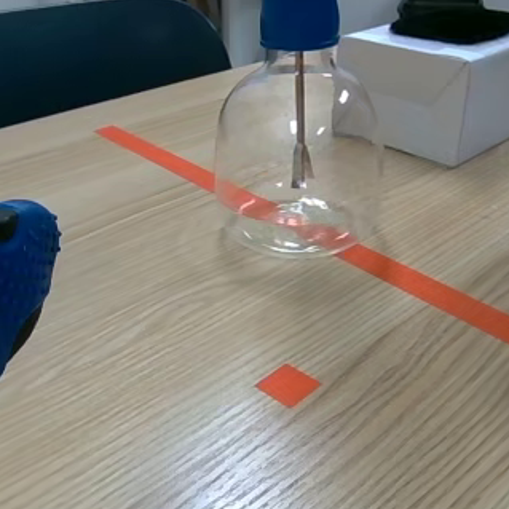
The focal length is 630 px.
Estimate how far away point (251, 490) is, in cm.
21.4
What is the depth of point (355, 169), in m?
0.32
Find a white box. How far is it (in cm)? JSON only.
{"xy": [450, 102], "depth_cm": 42.9}
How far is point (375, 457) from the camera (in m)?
0.23
